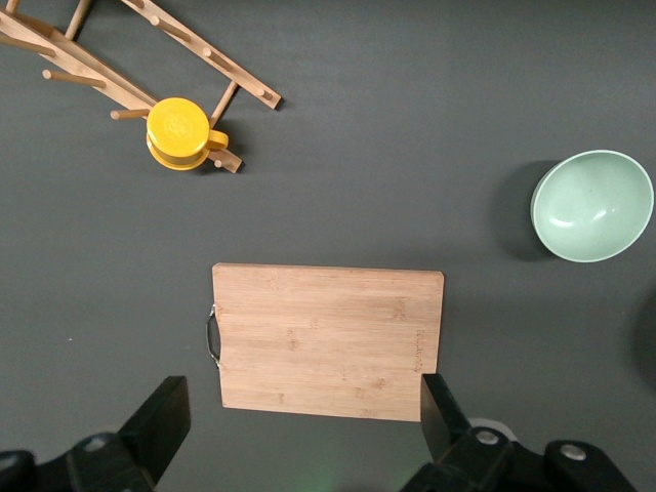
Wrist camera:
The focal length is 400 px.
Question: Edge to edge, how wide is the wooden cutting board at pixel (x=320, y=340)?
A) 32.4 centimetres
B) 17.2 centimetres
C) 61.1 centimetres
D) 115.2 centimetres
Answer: A)

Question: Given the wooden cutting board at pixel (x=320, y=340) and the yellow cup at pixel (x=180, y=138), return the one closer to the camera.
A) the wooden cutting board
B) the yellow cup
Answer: B)

